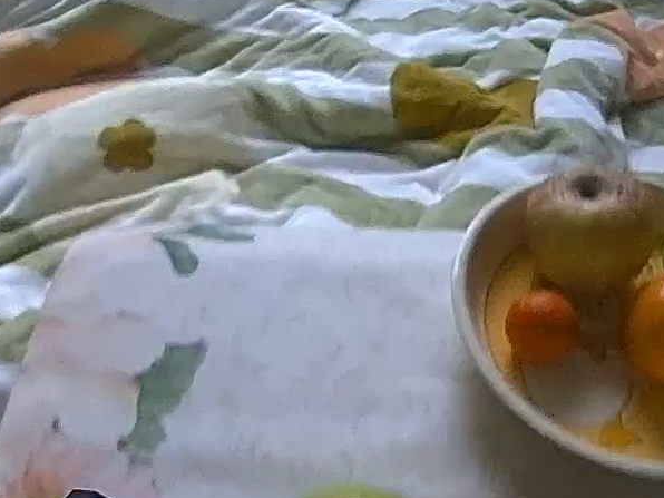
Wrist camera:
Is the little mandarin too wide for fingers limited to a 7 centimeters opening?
No
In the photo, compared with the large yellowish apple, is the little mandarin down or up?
Down
